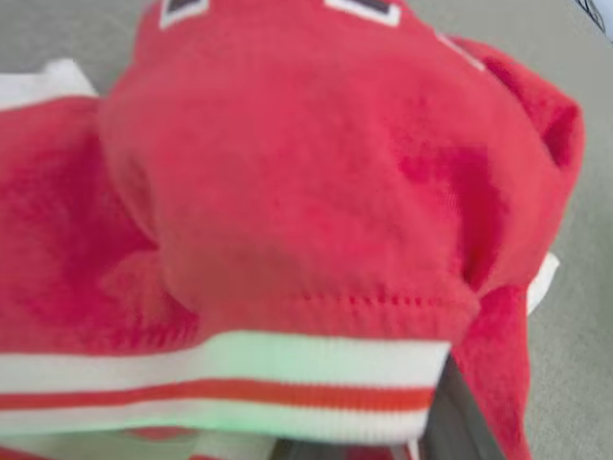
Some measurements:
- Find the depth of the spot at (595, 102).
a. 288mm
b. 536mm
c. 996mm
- a.
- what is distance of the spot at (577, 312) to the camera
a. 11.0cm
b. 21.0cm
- b.
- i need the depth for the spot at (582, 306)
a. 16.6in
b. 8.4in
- b.
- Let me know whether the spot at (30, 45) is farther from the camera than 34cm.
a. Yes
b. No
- b.
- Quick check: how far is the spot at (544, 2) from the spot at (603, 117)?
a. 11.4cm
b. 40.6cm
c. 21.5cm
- a.
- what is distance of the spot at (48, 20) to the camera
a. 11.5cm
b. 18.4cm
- b.
